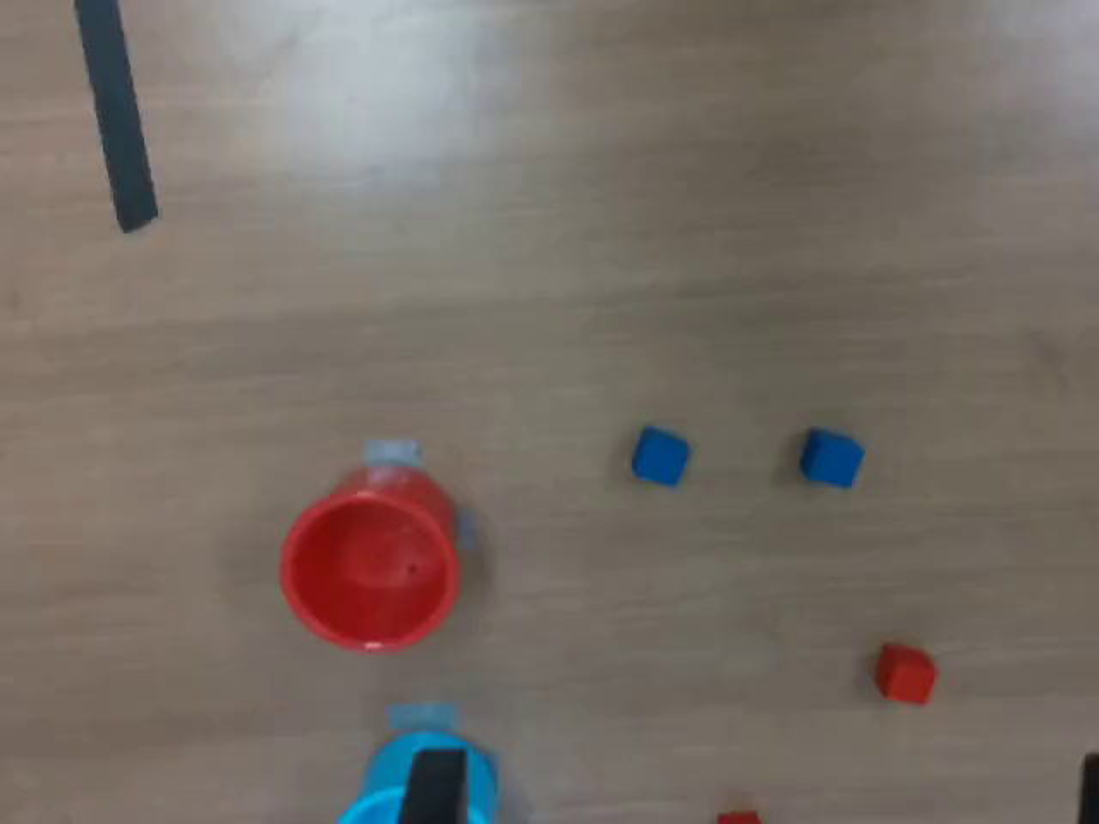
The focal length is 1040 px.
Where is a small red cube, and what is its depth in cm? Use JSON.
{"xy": [905, 677], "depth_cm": 63.0}
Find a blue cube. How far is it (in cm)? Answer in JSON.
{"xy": [661, 454], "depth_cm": 59.3}
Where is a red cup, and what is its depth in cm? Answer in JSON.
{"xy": [368, 557], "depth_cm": 63.3}
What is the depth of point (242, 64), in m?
0.566
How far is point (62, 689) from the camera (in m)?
0.668
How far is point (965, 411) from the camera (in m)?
0.611
